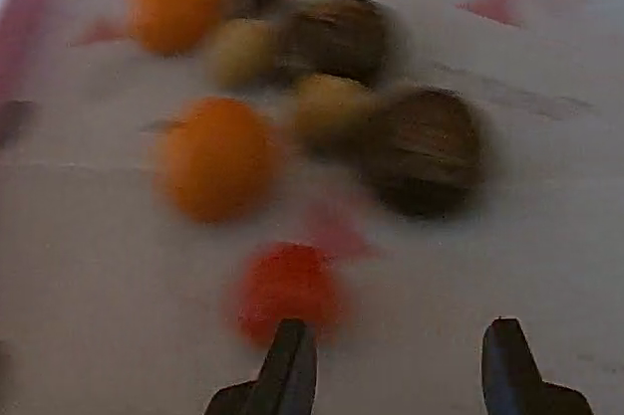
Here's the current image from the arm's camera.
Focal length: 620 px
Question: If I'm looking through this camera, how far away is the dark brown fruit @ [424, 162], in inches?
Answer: 6.9 in

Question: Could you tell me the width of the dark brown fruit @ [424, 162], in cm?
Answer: 3.7 cm

